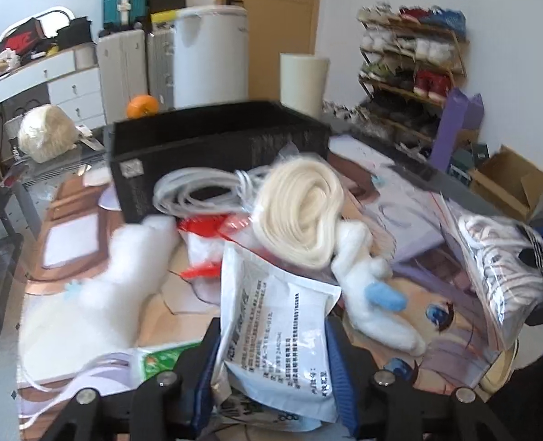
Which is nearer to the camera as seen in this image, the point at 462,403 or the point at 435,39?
the point at 462,403

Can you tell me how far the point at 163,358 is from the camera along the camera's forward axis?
0.12m

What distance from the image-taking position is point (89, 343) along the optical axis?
0.13m

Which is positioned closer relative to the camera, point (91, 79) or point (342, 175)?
point (342, 175)

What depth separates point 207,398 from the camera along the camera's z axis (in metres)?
0.07

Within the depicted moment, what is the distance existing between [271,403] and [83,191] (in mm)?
310

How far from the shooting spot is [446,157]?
4.023 ft

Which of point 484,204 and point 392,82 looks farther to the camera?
point 392,82

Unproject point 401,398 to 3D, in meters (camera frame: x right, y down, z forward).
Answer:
(0.038, 0.050, 0.061)

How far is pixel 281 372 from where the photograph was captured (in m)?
0.10

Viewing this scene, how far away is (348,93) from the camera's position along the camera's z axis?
2133 millimetres

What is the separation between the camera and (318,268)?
0.17 meters

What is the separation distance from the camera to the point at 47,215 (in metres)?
0.23

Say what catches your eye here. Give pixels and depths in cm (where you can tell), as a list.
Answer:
- white cable [197, 191]
- white bin [210, 55]: 41.9 cm
- open black box [210, 150]: 19.1 cm
- shoe rack [410, 64]: 139.0 cm
- orange [141, 106]: 44.7 cm
- cream coiled rope [301, 209]

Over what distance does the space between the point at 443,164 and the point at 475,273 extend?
1.45 m

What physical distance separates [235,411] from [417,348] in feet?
0.34

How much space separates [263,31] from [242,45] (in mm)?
2059

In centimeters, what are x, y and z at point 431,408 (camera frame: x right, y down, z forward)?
(4.9, 5.5, 6.0)
